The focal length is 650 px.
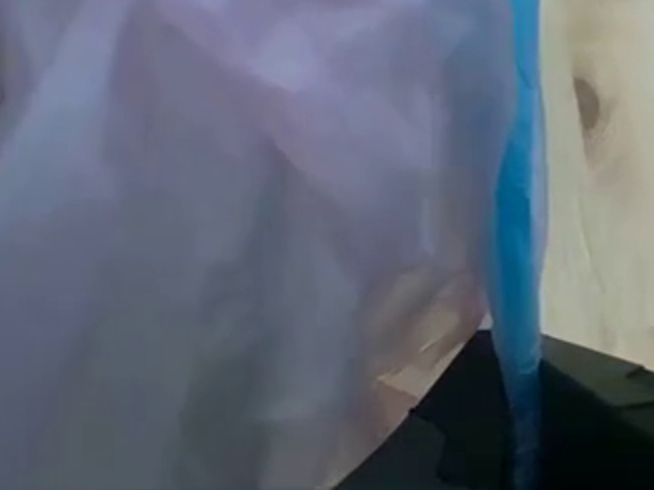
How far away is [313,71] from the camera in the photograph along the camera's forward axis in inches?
10.88

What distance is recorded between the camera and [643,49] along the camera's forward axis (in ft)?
0.913

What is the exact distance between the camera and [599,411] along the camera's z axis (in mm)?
69

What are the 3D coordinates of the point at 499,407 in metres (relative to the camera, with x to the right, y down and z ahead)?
(0.021, 0.020, 0.076)

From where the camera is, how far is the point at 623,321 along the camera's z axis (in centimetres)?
29.4

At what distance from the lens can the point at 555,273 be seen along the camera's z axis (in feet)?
0.964

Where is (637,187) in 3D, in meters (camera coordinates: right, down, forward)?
(0.146, -0.027, 0.286)

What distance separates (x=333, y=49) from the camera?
0.276 meters

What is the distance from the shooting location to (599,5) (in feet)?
0.911

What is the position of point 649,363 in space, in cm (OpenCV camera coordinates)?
(15.7, 5.8, 29.5)

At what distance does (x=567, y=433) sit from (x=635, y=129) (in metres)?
0.258

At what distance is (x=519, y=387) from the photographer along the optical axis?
0.265 ft

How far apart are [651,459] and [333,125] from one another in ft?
0.769

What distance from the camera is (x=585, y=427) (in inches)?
2.63
